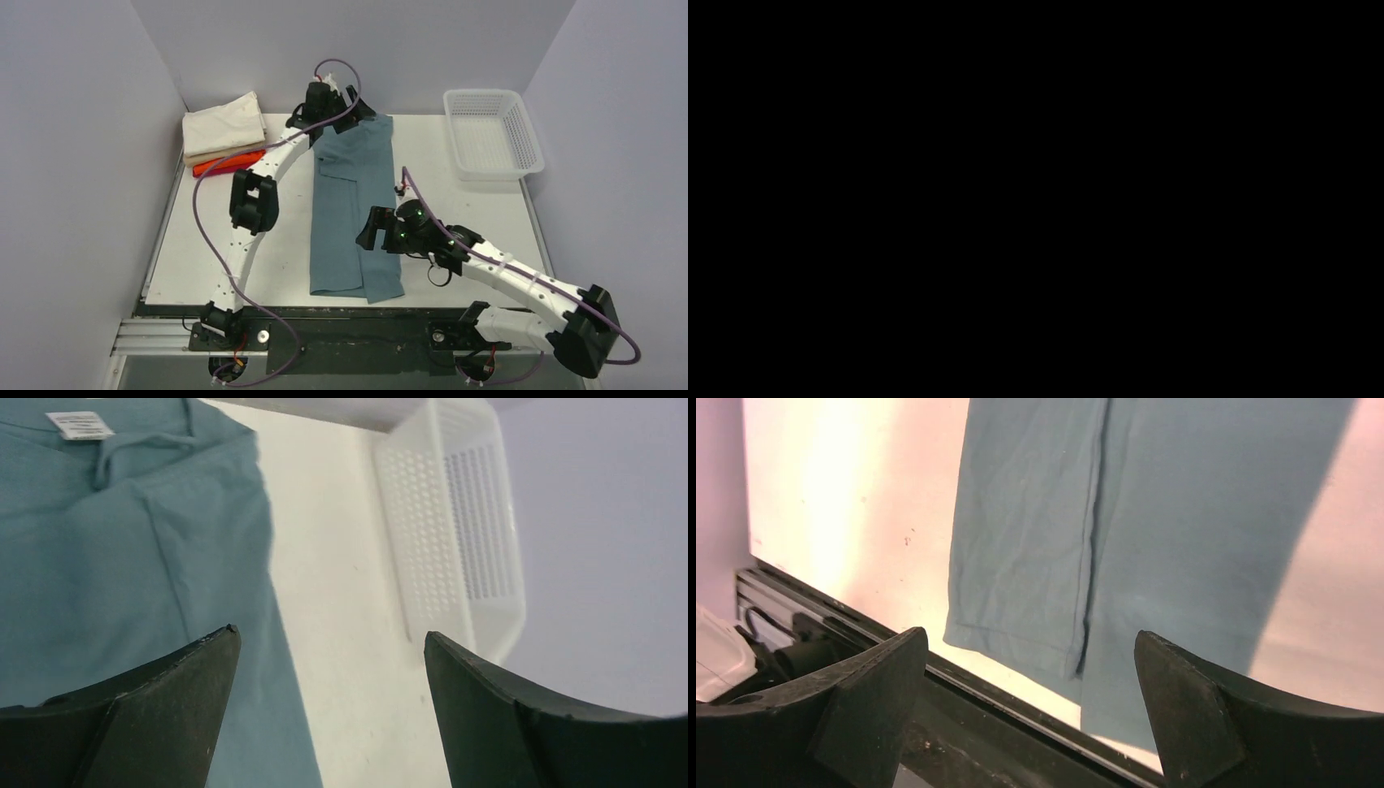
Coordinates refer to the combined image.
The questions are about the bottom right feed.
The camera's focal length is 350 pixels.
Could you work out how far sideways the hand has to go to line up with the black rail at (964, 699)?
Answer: Roughly 7cm to the left for the black rail at (964, 699).
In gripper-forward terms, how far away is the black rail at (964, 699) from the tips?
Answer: That'd be 7cm.
